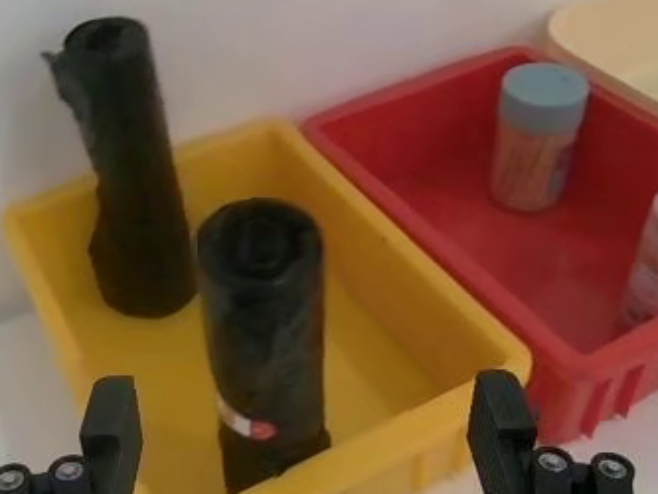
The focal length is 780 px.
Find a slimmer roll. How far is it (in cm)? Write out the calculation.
Position in the image: (131, 178)
Edge pixels: (90, 20), (158, 317)
Apparent size = √((158 - 90)² + (317 - 20)²) = 305 px
Real size ≈ 17.0 cm
Distance = focal length · real size / apparent size = 780 · 17.0 / 305 = 43.5 cm
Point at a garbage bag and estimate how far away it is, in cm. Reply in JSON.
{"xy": [265, 348], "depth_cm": 25.3}
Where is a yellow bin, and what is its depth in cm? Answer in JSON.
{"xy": [392, 329], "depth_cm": 43.0}
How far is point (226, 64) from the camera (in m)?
0.435
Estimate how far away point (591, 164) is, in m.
0.501
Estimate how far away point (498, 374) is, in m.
0.172
